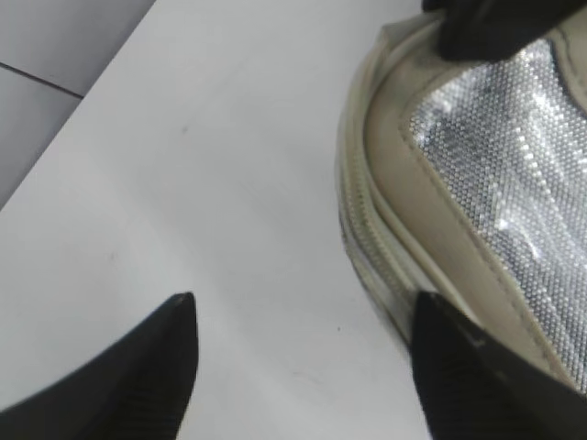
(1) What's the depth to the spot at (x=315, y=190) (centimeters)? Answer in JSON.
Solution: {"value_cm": 27.8}
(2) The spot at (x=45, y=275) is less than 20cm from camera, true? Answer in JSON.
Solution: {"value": false}
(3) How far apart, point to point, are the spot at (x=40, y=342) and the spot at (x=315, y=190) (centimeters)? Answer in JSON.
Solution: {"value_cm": 23.4}
